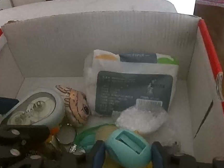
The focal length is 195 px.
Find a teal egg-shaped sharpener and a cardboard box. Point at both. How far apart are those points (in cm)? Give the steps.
Teal egg-shaped sharpener: pixel (128, 149), depth ≈ 13.5 cm
Cardboard box: pixel (96, 32), depth ≈ 23.3 cm
Gap across the image ≈ 12.7 cm
Depth gap = 23.3 - 13.5 = 9.8 cm
Distance = √(gap across the image² + depth gap²) = √(12.7² + 9.8²) = 16.0 cm
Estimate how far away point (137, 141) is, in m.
0.142
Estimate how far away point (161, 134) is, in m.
0.235
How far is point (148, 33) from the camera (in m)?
0.229
